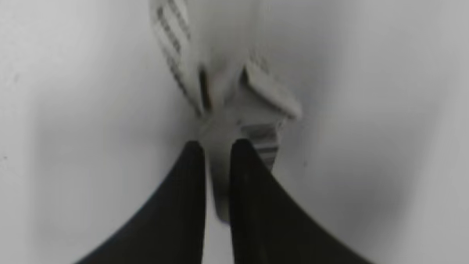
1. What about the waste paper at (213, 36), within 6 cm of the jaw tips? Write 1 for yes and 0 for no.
1
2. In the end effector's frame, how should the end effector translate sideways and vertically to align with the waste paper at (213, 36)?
0.1 cm left, 4.1 cm up
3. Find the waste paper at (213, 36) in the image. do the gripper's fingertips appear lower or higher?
lower
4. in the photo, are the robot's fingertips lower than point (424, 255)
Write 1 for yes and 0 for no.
0
